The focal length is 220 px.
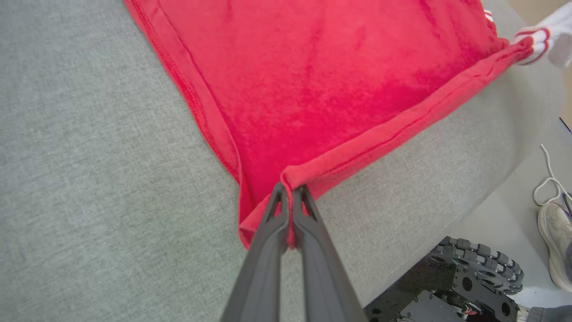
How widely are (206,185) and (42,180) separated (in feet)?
0.271

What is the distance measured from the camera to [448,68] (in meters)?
0.213

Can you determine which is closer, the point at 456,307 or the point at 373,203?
the point at 373,203

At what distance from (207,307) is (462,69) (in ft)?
0.974

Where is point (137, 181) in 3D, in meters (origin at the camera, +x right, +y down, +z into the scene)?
(-0.080, 0.015, 0.119)

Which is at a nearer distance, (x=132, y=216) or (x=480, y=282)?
(x=132, y=216)

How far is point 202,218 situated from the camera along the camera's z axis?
12.1cm

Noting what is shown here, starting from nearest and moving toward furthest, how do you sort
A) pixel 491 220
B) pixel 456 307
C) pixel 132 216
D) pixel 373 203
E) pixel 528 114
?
pixel 132 216, pixel 373 203, pixel 528 114, pixel 456 307, pixel 491 220

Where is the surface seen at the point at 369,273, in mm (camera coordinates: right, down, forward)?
(61, 86, 156)

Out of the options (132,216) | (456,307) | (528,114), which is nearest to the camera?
(132,216)

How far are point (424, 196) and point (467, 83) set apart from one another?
0.103m

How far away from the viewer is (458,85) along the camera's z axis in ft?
0.594

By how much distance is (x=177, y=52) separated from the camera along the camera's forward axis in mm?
142

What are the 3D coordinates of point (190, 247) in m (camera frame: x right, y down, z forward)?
(-0.050, 0.050, 0.117)

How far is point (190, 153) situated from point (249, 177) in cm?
3.7

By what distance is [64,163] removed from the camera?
112mm

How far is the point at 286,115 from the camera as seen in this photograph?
0.154m

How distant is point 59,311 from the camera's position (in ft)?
0.311

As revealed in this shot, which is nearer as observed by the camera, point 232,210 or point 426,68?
point 232,210

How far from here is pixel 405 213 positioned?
0.177 meters

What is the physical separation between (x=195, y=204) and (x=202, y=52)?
0.100 metres

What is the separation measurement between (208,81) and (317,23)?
10.5cm

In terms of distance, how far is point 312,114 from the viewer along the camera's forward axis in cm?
16.0
